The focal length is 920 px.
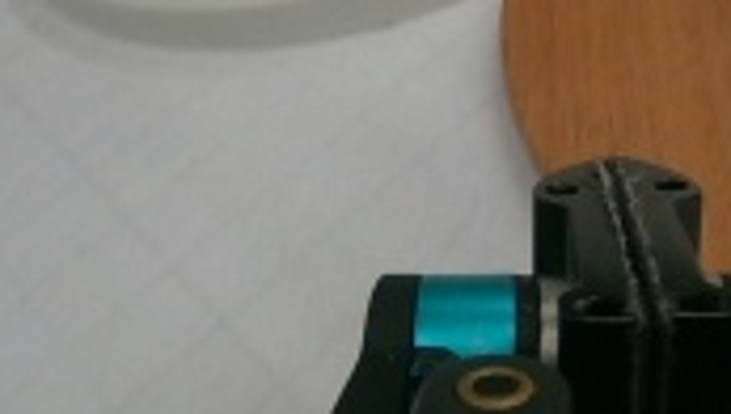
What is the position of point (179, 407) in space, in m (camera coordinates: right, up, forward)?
(-0.030, -0.034, 0.162)

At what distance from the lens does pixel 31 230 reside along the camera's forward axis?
204 millimetres

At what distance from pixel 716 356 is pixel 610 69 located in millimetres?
111

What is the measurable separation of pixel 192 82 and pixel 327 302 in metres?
0.077

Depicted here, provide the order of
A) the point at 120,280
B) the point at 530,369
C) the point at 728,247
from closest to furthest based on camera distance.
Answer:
1. the point at 530,369
2. the point at 728,247
3. the point at 120,280

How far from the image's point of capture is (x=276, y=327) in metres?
0.166

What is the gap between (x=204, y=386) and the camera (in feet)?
0.535

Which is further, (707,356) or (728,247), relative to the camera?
(728,247)

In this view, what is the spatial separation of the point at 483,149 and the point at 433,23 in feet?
0.140

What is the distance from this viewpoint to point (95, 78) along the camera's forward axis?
231 millimetres

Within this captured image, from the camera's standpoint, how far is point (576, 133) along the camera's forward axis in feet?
0.542

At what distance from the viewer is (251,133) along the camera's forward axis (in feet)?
0.660

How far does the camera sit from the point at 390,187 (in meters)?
0.178

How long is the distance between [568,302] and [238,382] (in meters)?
0.096

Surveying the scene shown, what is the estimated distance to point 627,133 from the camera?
162 mm

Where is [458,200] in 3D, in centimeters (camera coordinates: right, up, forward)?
(1.8, 0.1, 17.1)

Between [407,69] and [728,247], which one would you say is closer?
[728,247]

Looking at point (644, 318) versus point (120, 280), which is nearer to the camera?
point (644, 318)

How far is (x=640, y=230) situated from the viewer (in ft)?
0.270

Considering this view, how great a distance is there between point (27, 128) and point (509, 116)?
115 mm

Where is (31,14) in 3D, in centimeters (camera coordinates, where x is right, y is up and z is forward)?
(-8.6, 5.1, 25.9)

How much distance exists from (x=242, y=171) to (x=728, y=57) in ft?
0.326

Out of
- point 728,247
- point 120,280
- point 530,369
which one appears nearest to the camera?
point 530,369
